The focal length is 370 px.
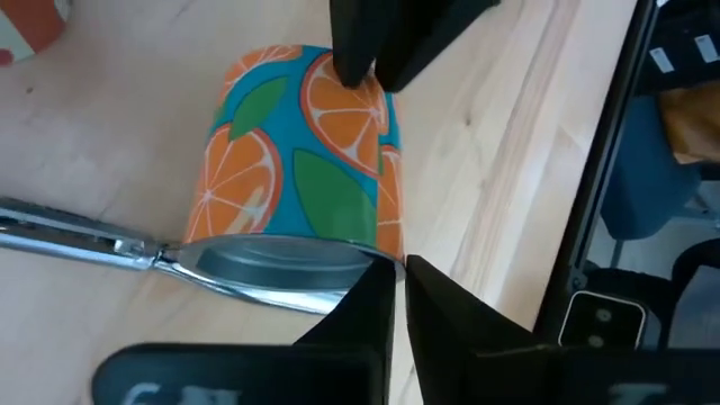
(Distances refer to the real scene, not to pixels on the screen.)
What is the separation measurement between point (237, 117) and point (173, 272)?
0.236 feet

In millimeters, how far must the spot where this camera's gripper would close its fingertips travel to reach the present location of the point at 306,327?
78

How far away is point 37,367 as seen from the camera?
0.391ft

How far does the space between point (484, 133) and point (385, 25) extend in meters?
0.161

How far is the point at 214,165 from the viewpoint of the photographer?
0.096m

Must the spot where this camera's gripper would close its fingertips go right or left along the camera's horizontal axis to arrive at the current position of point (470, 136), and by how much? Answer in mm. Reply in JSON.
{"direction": "right", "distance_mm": 55}

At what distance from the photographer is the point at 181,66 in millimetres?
141

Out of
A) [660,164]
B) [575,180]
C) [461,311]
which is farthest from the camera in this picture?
[660,164]

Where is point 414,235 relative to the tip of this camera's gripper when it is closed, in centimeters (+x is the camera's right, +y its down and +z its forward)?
(1.8, -0.3, 8.9)

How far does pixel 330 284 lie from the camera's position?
13.6cm

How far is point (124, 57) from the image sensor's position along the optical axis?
0.432 feet

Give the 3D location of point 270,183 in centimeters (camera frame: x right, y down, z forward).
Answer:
(-2.2, -0.5, 8.6)

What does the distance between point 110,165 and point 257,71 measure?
0.233 feet

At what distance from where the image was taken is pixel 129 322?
0.132 m

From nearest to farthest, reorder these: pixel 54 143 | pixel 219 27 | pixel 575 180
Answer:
pixel 54 143, pixel 219 27, pixel 575 180

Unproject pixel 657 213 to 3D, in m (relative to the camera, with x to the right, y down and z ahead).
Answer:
(0.774, 0.017, 0.950)

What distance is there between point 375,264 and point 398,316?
105mm

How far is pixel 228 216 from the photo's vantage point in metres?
0.085

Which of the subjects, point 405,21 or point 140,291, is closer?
point 405,21

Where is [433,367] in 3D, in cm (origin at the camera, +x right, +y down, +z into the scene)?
(1.5, 3.4, 7.6)

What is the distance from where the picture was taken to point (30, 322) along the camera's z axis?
0.118 m

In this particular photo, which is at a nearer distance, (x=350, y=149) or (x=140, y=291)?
(x=350, y=149)

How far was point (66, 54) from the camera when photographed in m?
0.123

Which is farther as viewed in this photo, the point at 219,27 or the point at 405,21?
the point at 219,27

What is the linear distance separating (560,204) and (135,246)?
267 millimetres

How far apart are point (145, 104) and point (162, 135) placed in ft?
0.041

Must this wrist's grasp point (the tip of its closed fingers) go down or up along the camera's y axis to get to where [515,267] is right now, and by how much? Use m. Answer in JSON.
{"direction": "down", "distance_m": 0.021}
